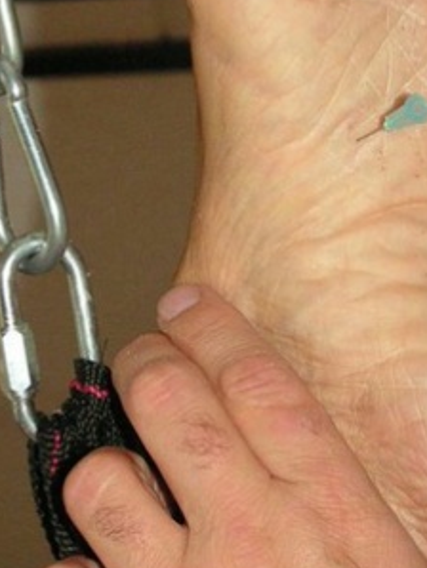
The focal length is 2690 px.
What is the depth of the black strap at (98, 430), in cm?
64.2
